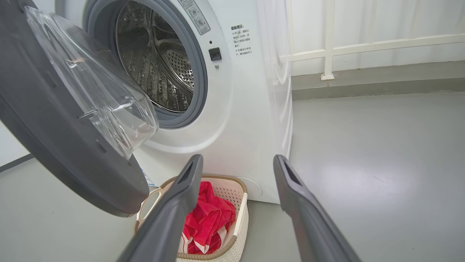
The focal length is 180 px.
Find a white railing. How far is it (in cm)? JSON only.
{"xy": [412, 42], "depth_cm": 94.7}
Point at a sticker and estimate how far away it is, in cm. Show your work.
Pixel: (241, 35)
Opposite edges: (232, 41), (250, 38)
Apparent size = √((250 − 232)² + (41 − 38)²) = 18 px
True size ≈ 3.3 cm
Depth = focal length × true size / apparent size = 180 × 3.3 / 18 = 33.0 cm
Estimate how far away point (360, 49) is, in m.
1.052
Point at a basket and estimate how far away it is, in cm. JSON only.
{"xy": [230, 189], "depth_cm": 57.1}
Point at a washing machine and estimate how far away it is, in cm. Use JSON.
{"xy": [201, 49], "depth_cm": 36.9}
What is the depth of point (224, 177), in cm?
56.0
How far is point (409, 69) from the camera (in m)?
1.031
